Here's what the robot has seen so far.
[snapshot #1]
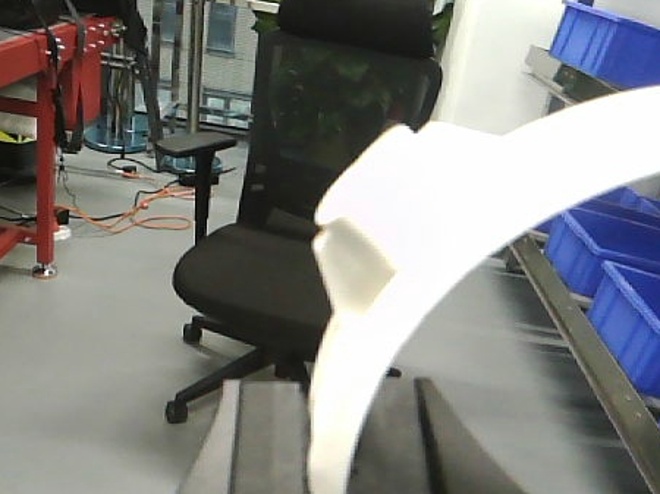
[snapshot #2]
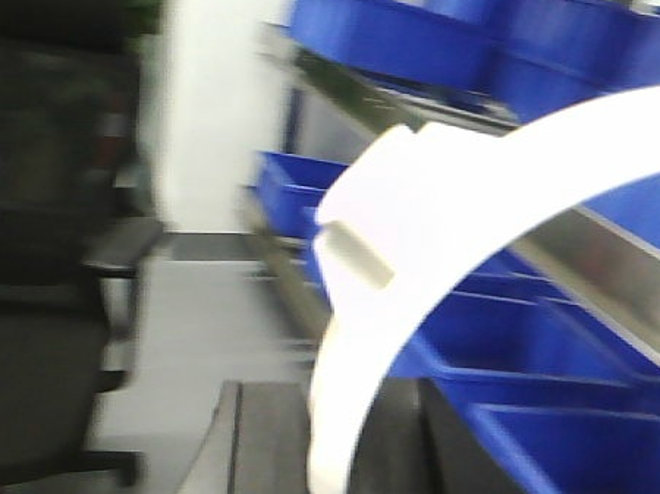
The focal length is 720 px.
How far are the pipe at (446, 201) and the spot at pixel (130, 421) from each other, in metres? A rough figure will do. 1.8
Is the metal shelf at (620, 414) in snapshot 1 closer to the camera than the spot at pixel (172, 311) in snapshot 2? yes
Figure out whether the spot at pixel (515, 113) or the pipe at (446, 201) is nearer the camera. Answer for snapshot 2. pipe at (446, 201)
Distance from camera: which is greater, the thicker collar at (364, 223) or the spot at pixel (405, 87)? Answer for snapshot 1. spot at pixel (405, 87)
